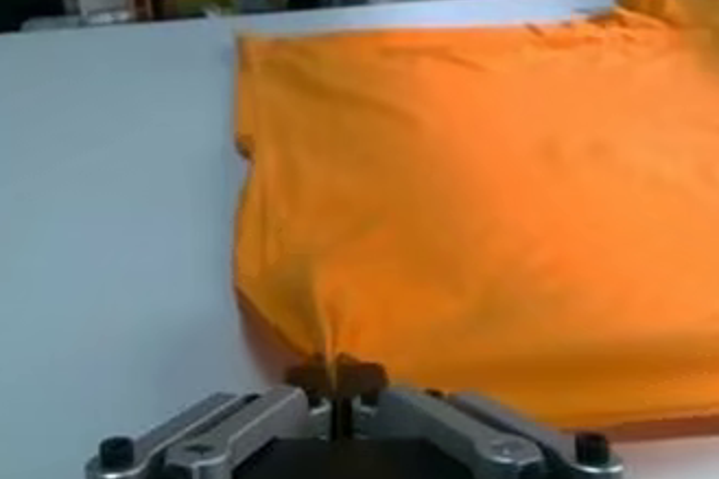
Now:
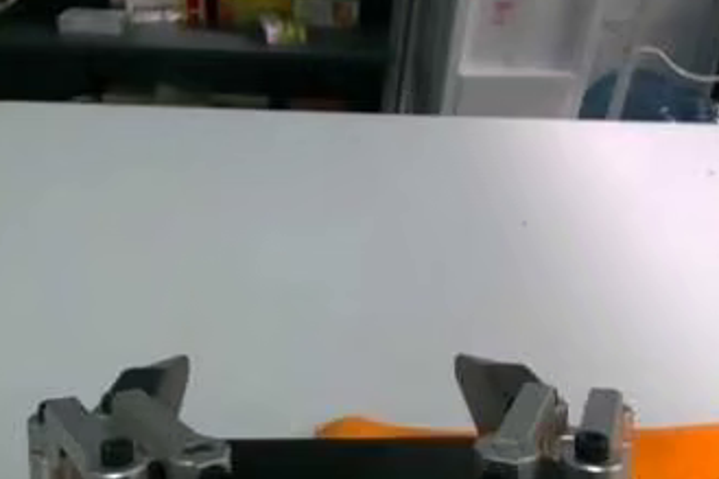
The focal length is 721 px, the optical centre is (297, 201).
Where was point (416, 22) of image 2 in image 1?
out of view
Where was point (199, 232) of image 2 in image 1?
[146, 81]
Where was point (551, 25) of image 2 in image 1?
out of view
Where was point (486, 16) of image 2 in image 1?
out of view
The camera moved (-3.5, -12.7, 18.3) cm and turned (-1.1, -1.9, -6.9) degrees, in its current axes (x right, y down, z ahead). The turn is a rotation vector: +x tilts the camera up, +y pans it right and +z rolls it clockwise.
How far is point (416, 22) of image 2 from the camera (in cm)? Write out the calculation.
Match in image 1: out of view, so can't triangulate
Depth by eye ≈ 158.3 cm
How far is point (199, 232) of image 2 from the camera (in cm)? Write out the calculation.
Match in image 1: (146, 81)
Lens distortion: small
With the camera's turn undone = (146, 81) rotated by (1.1, 1.9, 6.9) degrees = (186, 52)
Shift in y = 52 − 232 = -180 px
Pixels from centre = 52 − 201 = -149 px
Depth = (focal length × move down − pixels from centre × move ahead) / shift = (721 × (-12.7) − (-149) × 18.3) / (-180) = (-9156.7 − (-2726.7)) / (-180) = -6430 / (-180) = 35.7 cm
